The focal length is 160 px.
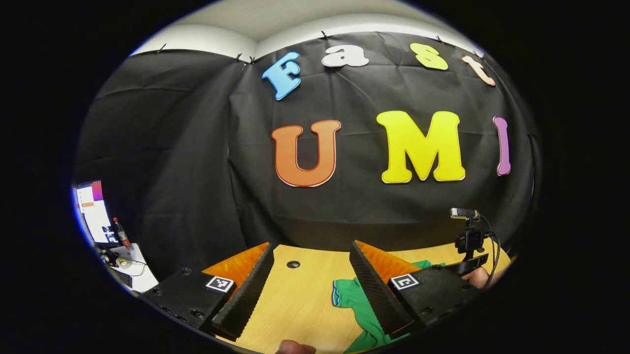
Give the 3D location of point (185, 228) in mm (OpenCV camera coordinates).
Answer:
(-547, 236, 469)

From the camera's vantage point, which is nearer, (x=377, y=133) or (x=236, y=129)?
(x=377, y=133)

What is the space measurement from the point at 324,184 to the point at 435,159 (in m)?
0.426

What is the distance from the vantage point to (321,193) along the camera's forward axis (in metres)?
0.579

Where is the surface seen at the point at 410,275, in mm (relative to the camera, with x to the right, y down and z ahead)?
(58, 66, 65)

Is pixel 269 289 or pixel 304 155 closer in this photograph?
pixel 269 289

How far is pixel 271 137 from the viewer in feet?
2.168

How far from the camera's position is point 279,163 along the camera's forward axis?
0.638 m

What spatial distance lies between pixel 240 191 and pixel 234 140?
11.24 inches

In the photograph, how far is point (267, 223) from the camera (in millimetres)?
674

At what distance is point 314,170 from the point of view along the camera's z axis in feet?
1.922

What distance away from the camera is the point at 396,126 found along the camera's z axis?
47.2cm

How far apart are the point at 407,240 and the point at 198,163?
94.7cm

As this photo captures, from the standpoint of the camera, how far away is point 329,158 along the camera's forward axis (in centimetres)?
56.6

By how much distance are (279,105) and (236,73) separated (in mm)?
493

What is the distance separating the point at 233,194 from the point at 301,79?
71.7 cm

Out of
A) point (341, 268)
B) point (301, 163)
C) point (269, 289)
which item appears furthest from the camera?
point (301, 163)

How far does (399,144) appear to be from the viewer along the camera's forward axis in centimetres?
47.4

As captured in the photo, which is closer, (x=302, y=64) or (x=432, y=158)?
(x=432, y=158)

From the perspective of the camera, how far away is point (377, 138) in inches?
19.82

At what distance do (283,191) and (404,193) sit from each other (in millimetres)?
461

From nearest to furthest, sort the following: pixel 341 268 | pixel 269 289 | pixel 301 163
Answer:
pixel 269 289
pixel 341 268
pixel 301 163

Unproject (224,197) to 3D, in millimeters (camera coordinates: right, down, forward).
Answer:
(-427, 97, 658)
